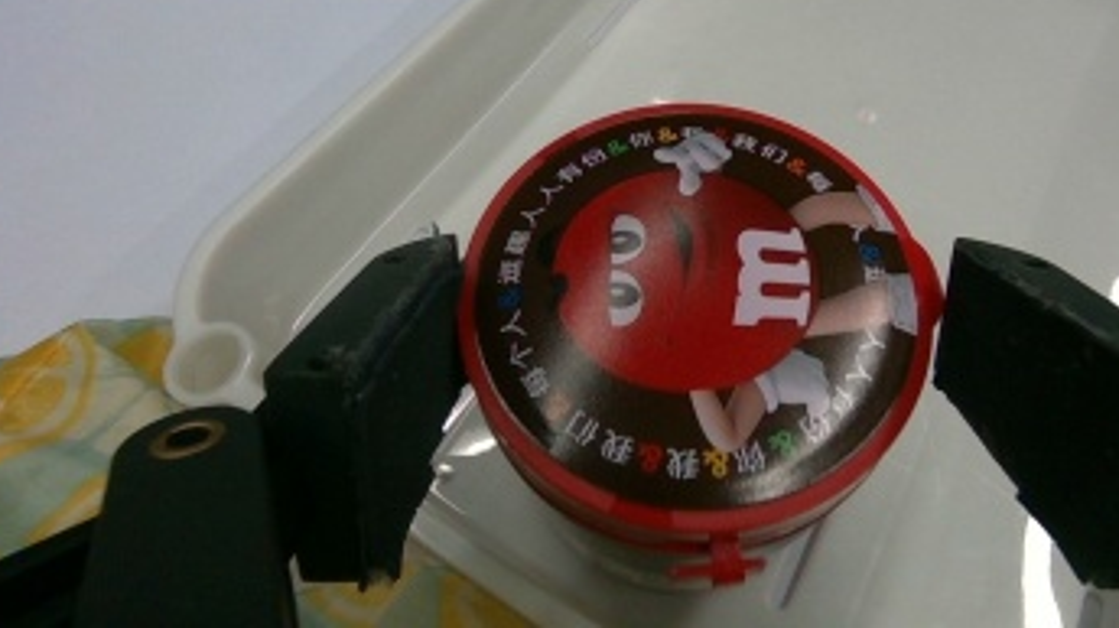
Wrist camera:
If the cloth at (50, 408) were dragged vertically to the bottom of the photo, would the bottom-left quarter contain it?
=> yes
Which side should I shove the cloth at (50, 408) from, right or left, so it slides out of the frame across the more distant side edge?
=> left
